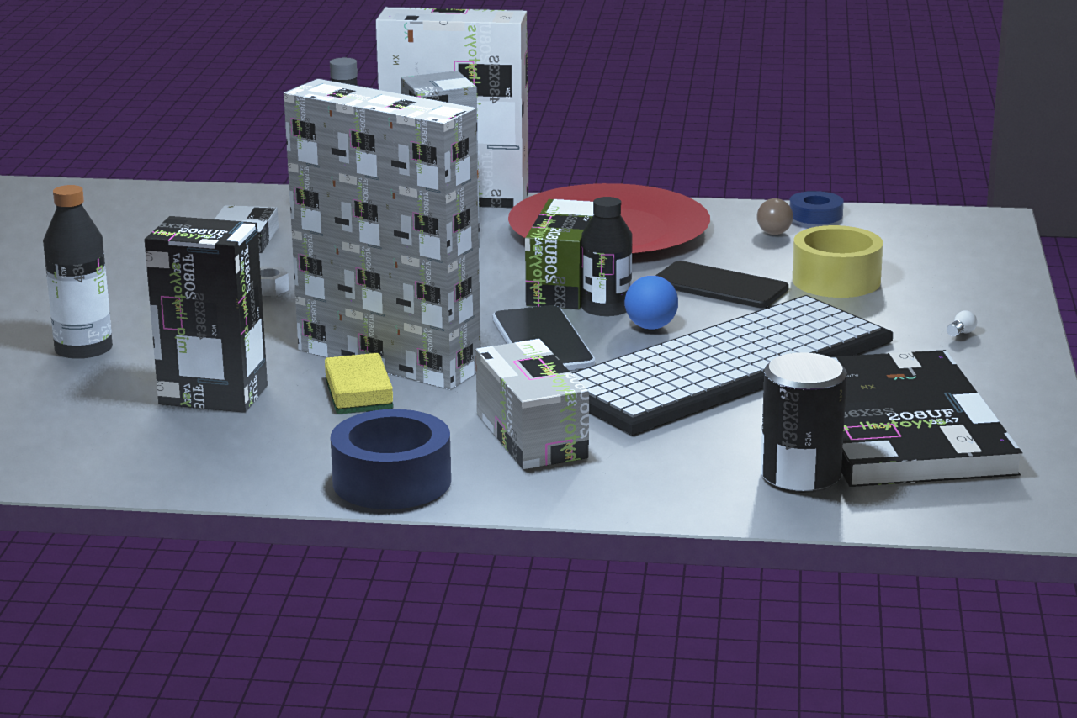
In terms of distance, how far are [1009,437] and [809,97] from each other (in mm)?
3522

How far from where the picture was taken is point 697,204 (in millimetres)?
2633

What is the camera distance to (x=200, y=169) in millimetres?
5002

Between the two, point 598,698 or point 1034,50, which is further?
point 1034,50

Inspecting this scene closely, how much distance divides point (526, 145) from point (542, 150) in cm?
243.3

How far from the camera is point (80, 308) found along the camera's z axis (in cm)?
224.7

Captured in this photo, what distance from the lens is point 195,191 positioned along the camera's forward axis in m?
2.739

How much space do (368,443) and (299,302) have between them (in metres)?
0.284

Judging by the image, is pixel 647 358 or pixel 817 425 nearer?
pixel 817 425

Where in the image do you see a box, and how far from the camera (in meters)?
(533, 403), 2.005 meters

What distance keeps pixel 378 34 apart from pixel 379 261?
1.688 ft

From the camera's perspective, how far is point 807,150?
200.45 inches

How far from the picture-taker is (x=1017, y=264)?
2493mm

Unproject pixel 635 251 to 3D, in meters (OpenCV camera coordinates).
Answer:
(0.111, -0.122, 2.491)

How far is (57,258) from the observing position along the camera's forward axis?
2.226 meters

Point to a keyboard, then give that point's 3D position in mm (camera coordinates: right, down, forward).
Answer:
(719, 362), at (183, 4, 2207)

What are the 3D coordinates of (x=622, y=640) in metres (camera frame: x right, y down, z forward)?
(0.119, 0.401, 3.114)

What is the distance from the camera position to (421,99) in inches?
84.44

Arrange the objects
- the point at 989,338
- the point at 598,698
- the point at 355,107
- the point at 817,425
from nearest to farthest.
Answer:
the point at 817,425 < the point at 355,107 < the point at 989,338 < the point at 598,698
